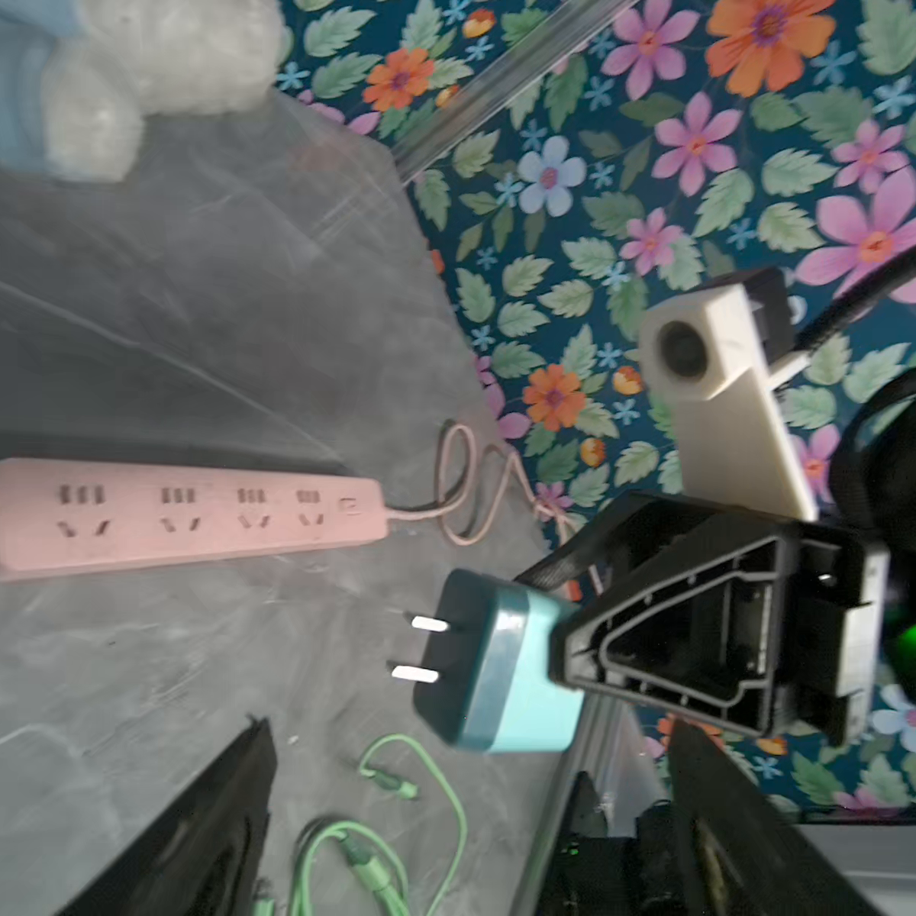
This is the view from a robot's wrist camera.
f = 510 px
Along the line the hand is pointing, how far ahead of the fingertips does the teal charger adapter @ (493, 707) lie in centimeters?
2.4
The pink power strip @ (66, 517) is to the right of the end effector, true? Write 1 for yes and 0 for no.
0
depth from camera for the pink power strip @ (66, 517)
(Unit: centimeters)
21.6
how much to nudge the hand left or right for the teal charger adapter @ (493, 707)
(Unit: centimeters)
0.3 to the right
